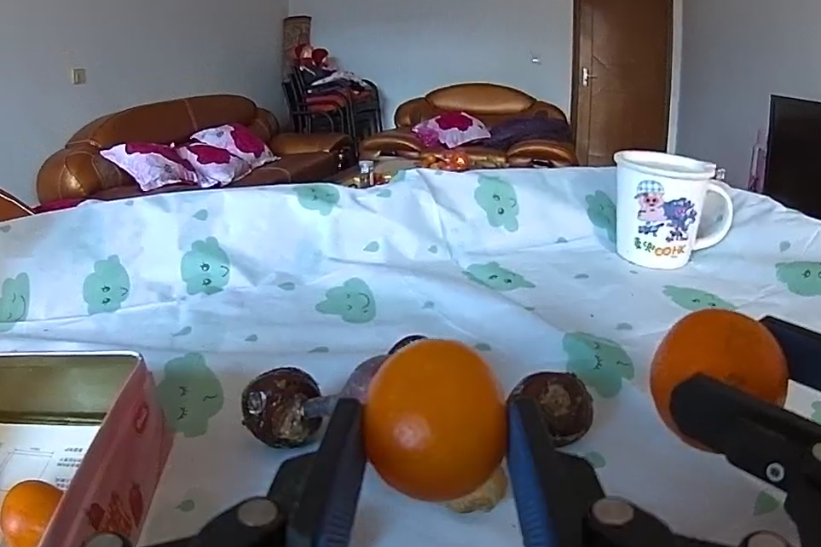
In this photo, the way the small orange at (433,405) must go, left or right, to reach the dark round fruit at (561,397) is right.
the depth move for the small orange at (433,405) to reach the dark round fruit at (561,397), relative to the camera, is farther
